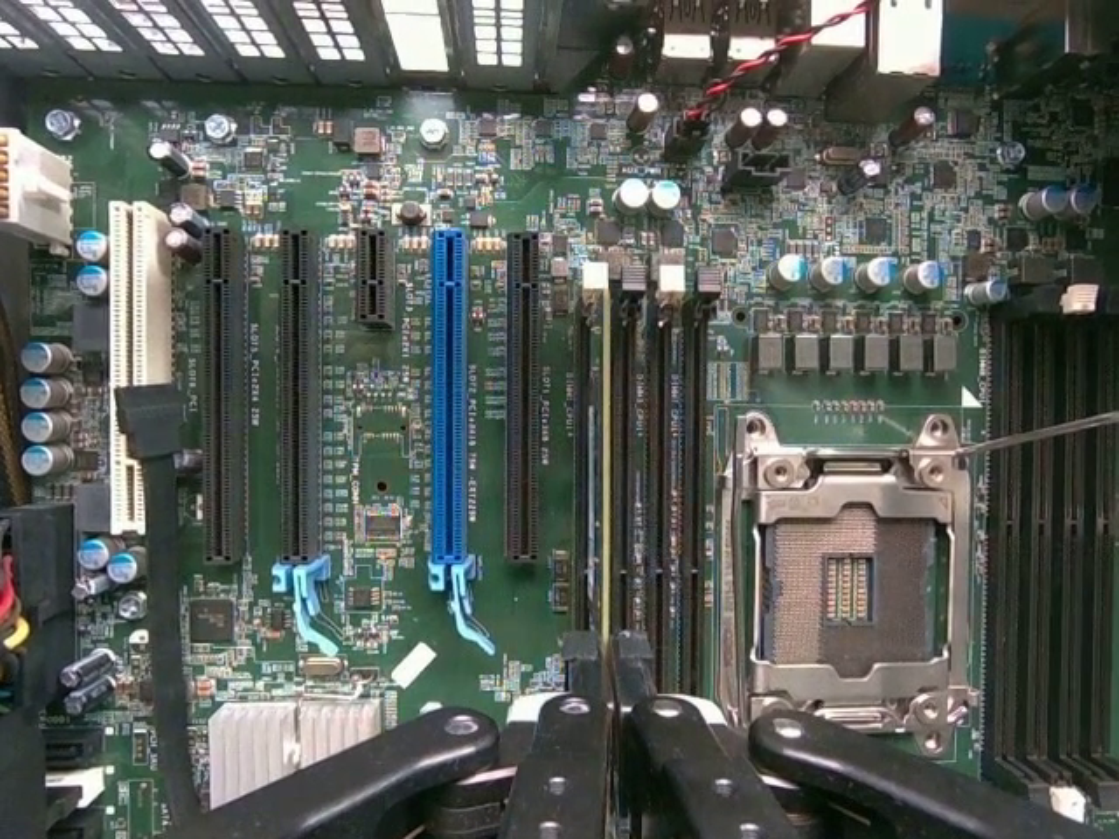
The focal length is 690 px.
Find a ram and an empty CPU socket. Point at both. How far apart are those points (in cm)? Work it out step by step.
Ram: pixel (605, 457), depth ≈ 18.6 cm
Empty CPU socket: pixel (850, 584), depth ≈ 20.2 cm
Difference in the image plane ≈ 8.3 cm
Depth difference = 20.2 − 18.6 = 1.6 cm
Distance = √(difference in the image plane² + depth difference²) = √(8.3² + 1.6²) = 8.5 cm
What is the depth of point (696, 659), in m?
0.199
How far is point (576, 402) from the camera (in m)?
0.197
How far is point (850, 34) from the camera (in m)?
0.173
